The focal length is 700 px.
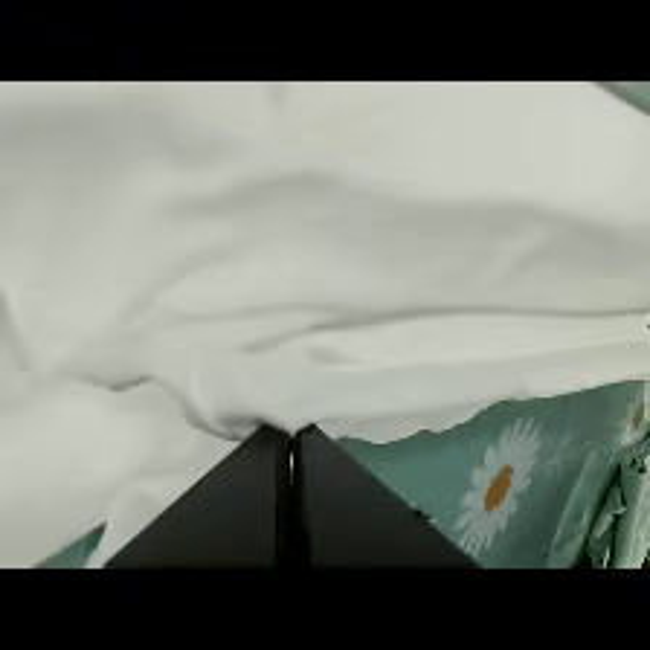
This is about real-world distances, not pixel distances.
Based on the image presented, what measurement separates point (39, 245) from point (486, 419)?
0.351m

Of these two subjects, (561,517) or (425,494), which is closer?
(425,494)

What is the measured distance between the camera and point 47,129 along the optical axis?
0.679 feet

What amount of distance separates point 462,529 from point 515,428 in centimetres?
8.6

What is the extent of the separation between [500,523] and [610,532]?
0.306 metres

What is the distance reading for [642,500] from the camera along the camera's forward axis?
777mm

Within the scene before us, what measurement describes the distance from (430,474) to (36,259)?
0.312 m

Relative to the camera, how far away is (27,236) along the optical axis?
0.217 meters

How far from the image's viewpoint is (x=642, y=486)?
30.30 inches

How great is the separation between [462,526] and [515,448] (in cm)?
7.3

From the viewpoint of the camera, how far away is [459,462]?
0.482 metres

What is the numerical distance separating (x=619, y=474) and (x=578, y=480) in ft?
0.399

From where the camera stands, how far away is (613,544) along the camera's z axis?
81.7 cm

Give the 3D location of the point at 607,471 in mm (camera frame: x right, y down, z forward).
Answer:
(322, 143, 735)

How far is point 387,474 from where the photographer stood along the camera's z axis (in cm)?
41.9

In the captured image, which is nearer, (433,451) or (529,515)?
(433,451)

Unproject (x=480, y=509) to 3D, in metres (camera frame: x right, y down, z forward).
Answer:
(0.136, 0.133, 0.535)

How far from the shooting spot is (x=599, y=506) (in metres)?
0.763

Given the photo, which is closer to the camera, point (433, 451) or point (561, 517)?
point (433, 451)

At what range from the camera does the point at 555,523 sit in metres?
0.679

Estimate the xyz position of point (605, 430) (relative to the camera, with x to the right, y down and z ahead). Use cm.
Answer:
(29.2, 9.2, 67.5)
